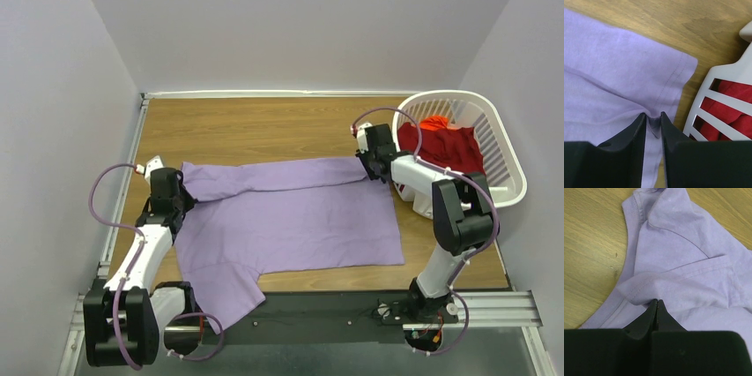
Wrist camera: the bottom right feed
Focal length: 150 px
In this image, the depth of the sleeve seen at [694, 277] is roughly 225 mm.
In this image, the depth of the point at [716, 286] is roughly 235 mm.
In this image, the depth of the point at [587, 314] is roughly 194 mm.
In this image, the depth of the point at [631, 288] is roughly 186 mm.
In this image, the depth of the point at [677, 317] is roughly 224 mm.
In this image, the depth of the point at [571, 324] is roughly 190 mm.
